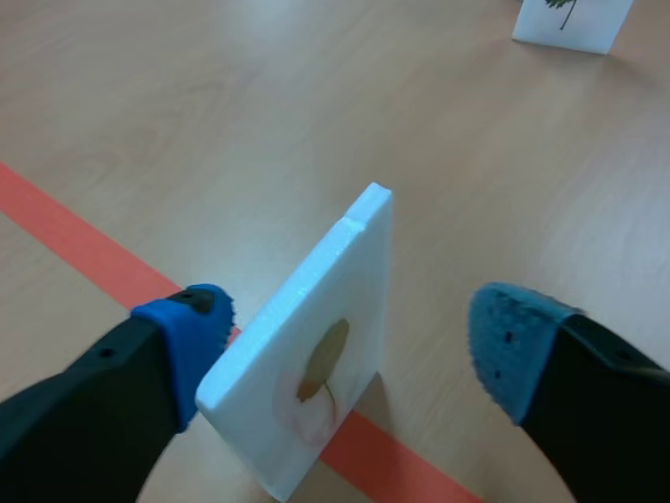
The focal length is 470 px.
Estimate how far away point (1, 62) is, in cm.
26.9
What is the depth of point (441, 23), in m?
0.282
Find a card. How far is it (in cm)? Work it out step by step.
Position in the image: (310, 358)
Edges: (236, 451), (389, 247)
Apparent size = √((389 - 236)² + (451 - 247)²) = 255 px
Real size ≈ 5.4 cm
Distance from the camera = focal length × real size / apparent size = 470 × 5.4 / 255 = 10.0 cm
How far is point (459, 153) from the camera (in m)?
0.215
